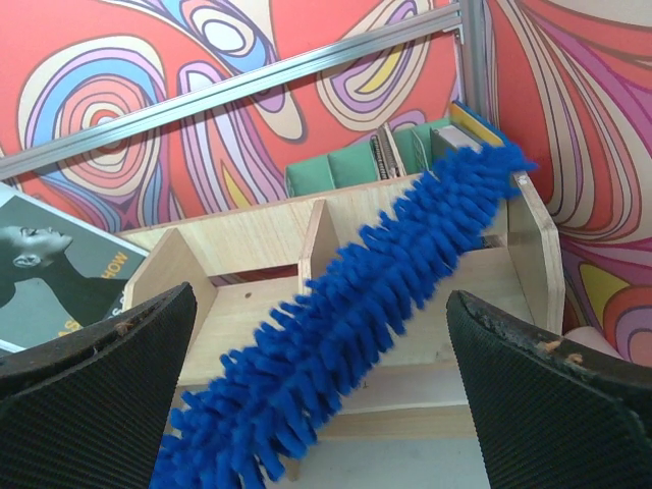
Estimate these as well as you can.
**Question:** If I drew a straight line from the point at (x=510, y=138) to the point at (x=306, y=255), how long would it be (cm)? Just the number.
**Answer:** 44.5

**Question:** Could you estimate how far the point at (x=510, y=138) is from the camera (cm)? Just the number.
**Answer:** 62.4

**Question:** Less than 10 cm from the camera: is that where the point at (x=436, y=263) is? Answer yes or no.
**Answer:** No

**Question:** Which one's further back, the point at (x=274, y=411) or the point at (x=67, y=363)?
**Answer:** point at (x=274, y=411)

